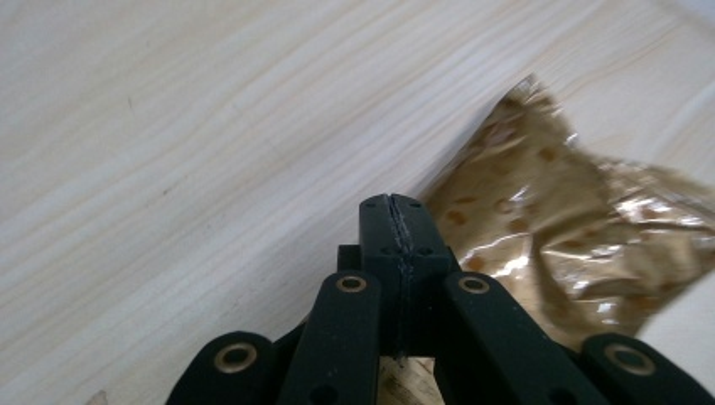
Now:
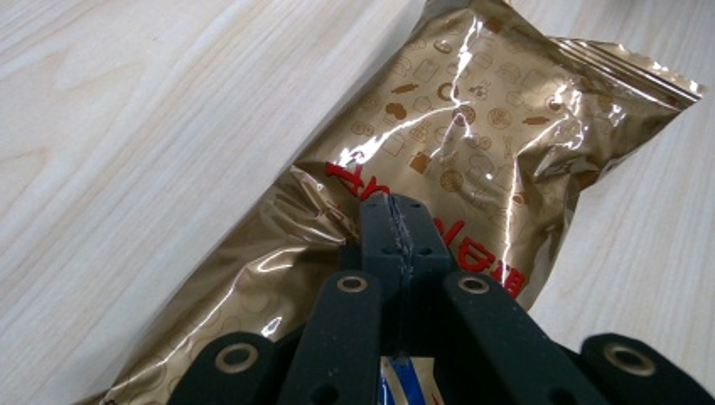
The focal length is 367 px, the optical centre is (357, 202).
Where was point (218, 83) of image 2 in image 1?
[692, 162]
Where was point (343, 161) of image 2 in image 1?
out of view
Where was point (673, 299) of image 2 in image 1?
out of view
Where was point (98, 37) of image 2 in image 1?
[590, 107]
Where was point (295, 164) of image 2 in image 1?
out of view
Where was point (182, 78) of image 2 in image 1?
[660, 152]
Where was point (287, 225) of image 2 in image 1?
out of view
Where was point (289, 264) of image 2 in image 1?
out of view
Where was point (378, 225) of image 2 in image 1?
on the gripper
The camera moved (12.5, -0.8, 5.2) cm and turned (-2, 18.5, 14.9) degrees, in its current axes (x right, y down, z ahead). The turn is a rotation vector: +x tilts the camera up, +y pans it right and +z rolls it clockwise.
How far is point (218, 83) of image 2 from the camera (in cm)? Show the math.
Match in image 1: (692, 162)
Lens distortion: small
Corrected for the turn = (692, 162) rotated by (2, -18.5, -14.9) degrees = (504, 102)
Disparity in x = 504 - 218 = 286 px
Pixels from centre = 504 - 357 = 147 px
Depth = (focal length · move right - pixels from centre · move ahead) / disparity = (367 · 12.5 - 147 · 5.2) / 286 = (4587.5 - 764.4) / 286 = 3823.1 / 286 = 13.4 cm
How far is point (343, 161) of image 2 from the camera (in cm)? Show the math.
Match in image 1: out of view, so can't triangulate
Depth ≈ 10.4 cm
